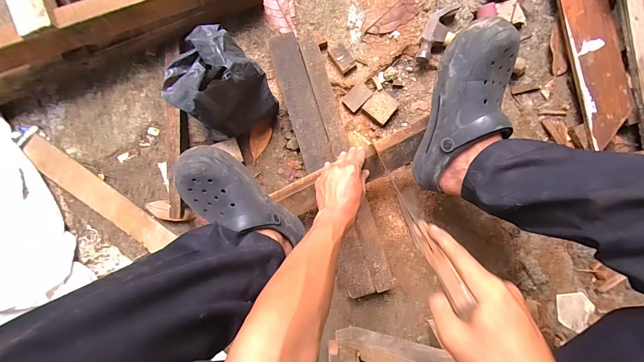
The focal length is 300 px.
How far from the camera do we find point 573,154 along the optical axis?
376 millimetres

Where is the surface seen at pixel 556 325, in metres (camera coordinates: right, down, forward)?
(0.503, 0.308, 0.648)

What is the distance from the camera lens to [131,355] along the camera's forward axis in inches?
8.58

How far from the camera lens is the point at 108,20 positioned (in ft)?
1.835

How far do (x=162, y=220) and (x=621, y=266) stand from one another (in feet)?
2.452

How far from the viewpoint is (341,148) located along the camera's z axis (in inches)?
24.04

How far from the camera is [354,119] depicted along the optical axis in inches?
26.87

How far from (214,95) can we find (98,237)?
1.497ft

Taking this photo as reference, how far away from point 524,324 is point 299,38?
0.637m

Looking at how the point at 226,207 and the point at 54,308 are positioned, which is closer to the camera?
the point at 54,308

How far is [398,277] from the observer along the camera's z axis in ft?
2.181

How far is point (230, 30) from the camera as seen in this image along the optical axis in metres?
0.661

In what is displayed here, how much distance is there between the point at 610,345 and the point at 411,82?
1.782 feet

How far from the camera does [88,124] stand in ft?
2.224

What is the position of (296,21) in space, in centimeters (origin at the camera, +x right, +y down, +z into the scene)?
(-5.7, -35.1, 66.4)

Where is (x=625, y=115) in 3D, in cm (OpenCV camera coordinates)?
(60.3, -13.0, 60.0)

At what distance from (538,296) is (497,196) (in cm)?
41.0

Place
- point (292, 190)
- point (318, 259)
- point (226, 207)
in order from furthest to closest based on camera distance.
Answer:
point (292, 190), point (226, 207), point (318, 259)

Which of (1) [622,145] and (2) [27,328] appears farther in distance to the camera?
(1) [622,145]

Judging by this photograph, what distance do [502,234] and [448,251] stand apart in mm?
451

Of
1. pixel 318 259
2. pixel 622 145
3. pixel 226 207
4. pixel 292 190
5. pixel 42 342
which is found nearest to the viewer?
pixel 42 342

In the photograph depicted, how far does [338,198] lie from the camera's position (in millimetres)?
469

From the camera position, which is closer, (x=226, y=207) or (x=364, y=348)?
(x=226, y=207)
